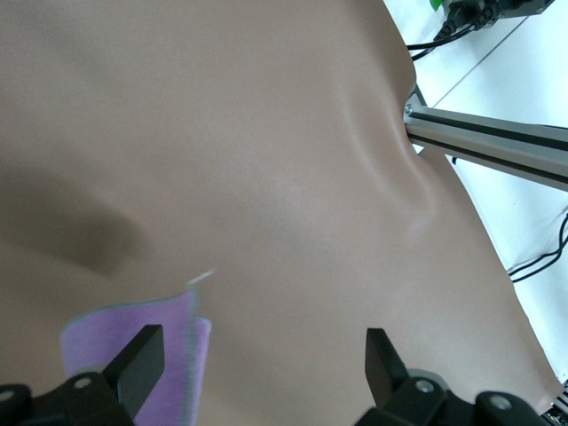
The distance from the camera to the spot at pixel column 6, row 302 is 369 mm.
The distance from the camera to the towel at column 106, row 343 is 228 mm.
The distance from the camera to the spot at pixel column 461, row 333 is 733 mm.
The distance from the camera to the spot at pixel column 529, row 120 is 575 mm.
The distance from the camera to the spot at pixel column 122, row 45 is 322 mm.
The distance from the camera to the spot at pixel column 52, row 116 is 323 mm.
